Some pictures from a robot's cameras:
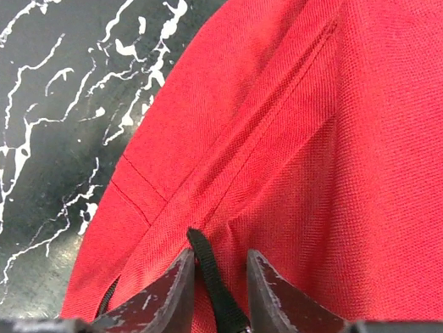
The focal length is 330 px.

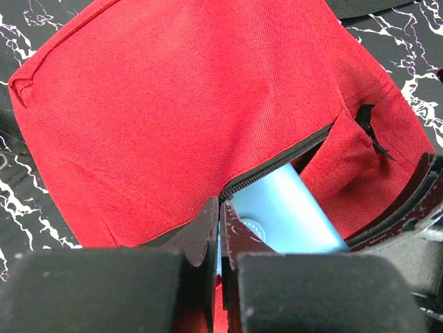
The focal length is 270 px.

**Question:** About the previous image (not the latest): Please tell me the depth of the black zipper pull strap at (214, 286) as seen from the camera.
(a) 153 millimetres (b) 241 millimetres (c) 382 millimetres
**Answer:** a

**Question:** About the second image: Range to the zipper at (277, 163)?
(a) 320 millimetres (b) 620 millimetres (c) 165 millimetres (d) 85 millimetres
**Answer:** c

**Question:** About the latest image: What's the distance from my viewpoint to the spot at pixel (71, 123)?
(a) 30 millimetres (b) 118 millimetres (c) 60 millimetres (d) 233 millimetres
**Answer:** d

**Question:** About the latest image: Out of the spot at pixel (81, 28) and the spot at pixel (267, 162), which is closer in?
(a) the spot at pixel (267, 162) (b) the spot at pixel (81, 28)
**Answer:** a

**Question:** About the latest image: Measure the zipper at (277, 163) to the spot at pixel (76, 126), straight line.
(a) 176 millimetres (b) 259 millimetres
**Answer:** a

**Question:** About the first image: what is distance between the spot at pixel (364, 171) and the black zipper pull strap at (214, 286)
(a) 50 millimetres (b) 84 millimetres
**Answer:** b

